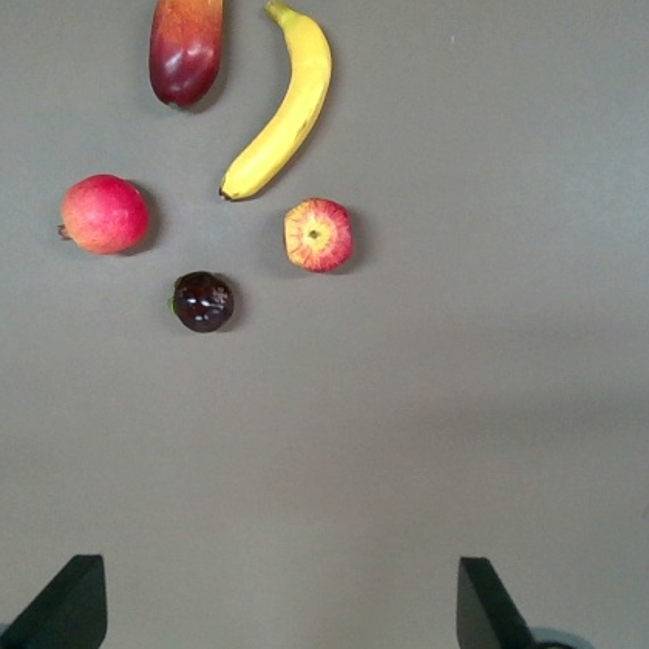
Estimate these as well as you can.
1. Left/right offset of the apple at (317, 237) with respect to the end effector? Tell me briefly.
0.9 centimeters to the right or so.
2. Determine, in the wrist camera frame, whether the TCP must shift up or down to point straight at the apple at (317, 237). Tell me briefly.
Up, in the image.
3. Depth of the apple at (317, 237) from the viewer? Tell me briefly.
Around 55.2 centimeters.
